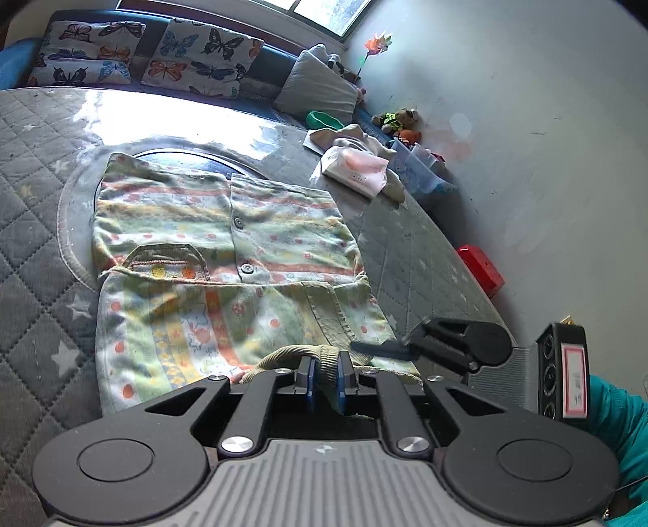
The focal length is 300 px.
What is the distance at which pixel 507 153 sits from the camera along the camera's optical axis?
1445 millimetres

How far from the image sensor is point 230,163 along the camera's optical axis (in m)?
0.411

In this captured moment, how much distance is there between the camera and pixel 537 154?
1.307 m

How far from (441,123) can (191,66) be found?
1627 mm

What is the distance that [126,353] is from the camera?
16.6 cm

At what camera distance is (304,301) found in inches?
11.33

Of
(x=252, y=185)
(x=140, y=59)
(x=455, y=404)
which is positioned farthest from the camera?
(x=140, y=59)

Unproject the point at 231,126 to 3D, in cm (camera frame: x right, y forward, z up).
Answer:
(-17.8, 49.4, 30.1)

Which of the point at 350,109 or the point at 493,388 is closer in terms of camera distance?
the point at 493,388

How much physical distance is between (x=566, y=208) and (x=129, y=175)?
1.851 meters

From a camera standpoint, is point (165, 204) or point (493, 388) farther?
point (165, 204)

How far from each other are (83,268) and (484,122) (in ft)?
6.787

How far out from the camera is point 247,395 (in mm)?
86

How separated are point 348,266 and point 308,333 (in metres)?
0.141

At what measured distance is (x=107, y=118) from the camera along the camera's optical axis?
316 mm

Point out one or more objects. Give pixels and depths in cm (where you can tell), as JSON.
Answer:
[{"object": "pillows", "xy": [199, 61], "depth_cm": 121.8}, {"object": "quilted mattress", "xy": [36, 194]}]

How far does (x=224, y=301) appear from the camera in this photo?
9.25 inches

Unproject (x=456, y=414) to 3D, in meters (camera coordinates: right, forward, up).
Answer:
(0.035, 0.069, -0.034)
